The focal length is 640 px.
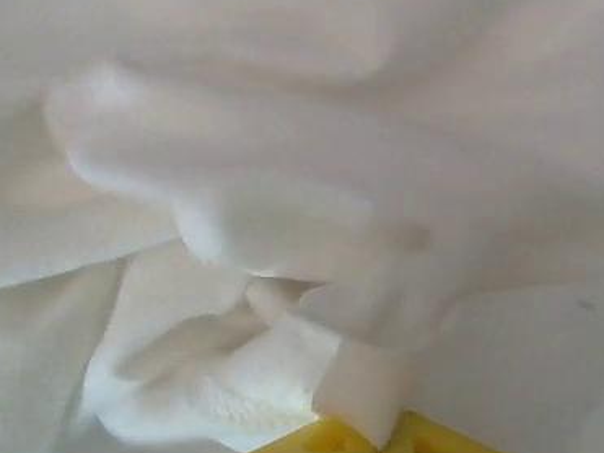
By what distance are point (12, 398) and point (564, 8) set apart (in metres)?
0.20

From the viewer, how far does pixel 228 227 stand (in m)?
0.16

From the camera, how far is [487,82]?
0.19 metres

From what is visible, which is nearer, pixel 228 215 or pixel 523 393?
pixel 228 215

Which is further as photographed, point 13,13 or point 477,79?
point 13,13

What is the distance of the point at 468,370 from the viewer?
191 millimetres

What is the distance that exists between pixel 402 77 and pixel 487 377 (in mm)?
94

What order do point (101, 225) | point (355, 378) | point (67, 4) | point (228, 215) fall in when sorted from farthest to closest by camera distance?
point (67, 4)
point (101, 225)
point (228, 215)
point (355, 378)

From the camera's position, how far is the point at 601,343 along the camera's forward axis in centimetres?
18.1

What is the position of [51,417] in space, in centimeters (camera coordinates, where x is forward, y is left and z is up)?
(19.7, 7.3, -5.6)

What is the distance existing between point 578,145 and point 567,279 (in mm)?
40

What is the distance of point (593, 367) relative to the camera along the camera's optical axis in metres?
0.18

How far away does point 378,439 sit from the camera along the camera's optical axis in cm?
8.1

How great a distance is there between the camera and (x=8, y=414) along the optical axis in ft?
0.63

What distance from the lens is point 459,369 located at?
191mm

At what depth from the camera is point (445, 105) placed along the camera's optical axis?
18.9 cm

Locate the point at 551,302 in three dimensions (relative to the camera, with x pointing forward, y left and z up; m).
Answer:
(0.186, -0.075, -0.023)

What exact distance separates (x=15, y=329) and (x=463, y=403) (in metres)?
0.13

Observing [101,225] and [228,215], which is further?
[101,225]

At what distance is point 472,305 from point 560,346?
0.094ft

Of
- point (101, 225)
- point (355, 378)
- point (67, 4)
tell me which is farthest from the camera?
point (67, 4)

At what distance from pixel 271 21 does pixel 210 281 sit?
82mm

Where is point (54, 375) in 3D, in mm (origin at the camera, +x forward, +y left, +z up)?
(192, 70, -43)
